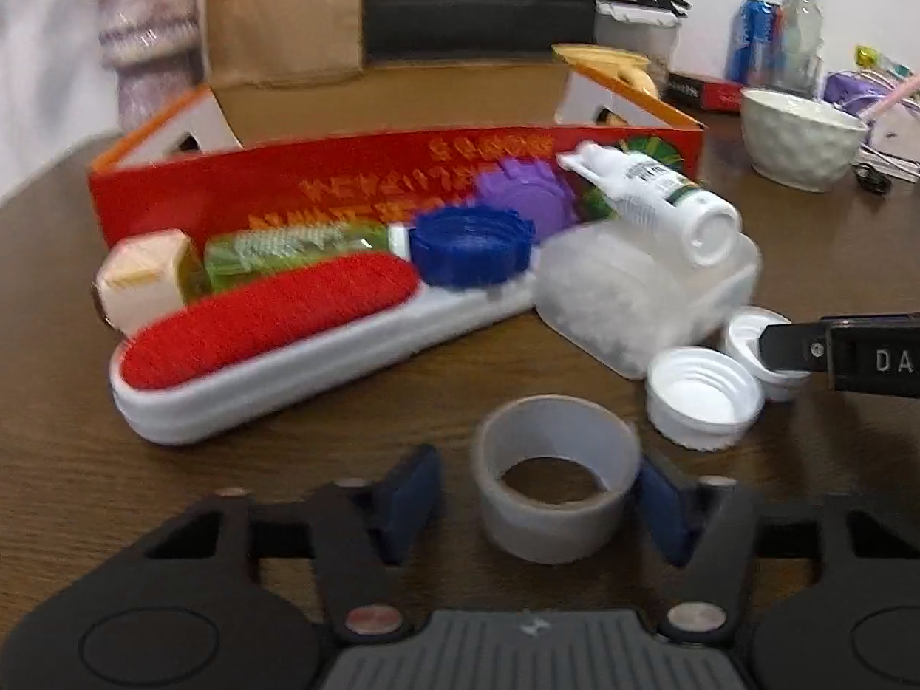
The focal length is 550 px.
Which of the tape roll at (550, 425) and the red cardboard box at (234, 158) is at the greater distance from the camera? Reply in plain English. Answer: Probably the red cardboard box.
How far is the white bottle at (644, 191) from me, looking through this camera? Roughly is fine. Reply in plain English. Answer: 8 in or so.
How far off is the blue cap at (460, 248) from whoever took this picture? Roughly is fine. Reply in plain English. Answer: That's 8 in.
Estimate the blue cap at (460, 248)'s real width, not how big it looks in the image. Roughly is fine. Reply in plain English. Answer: Maybe 2 in.
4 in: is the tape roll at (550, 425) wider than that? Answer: Nope
